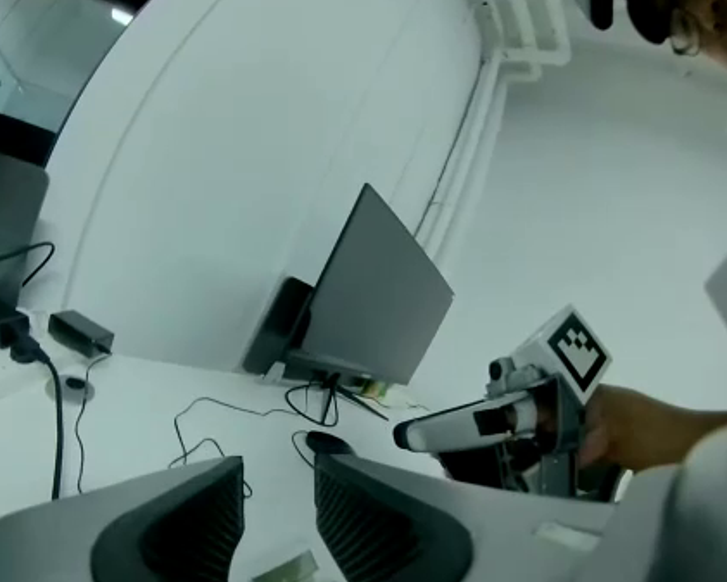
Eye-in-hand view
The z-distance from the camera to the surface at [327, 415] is 0.568 m.
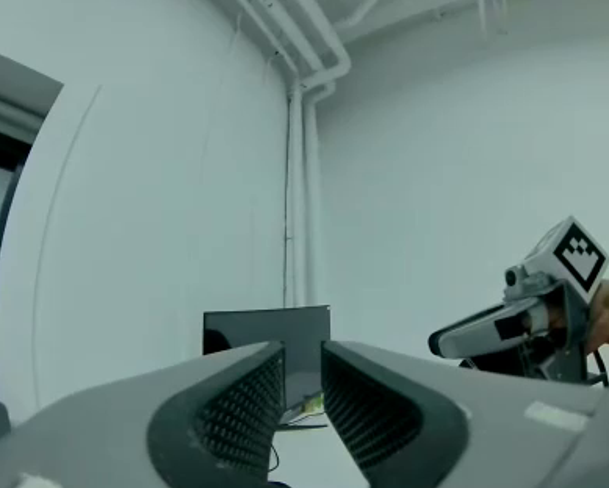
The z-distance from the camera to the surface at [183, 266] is 0.739 m.
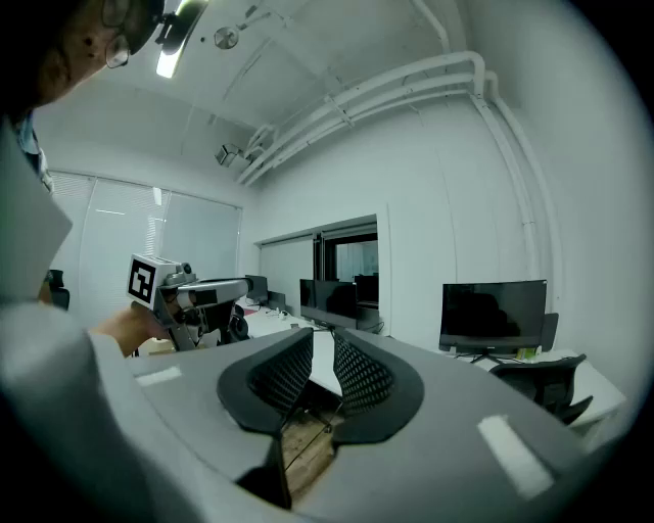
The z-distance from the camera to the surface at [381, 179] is 1.239 m.
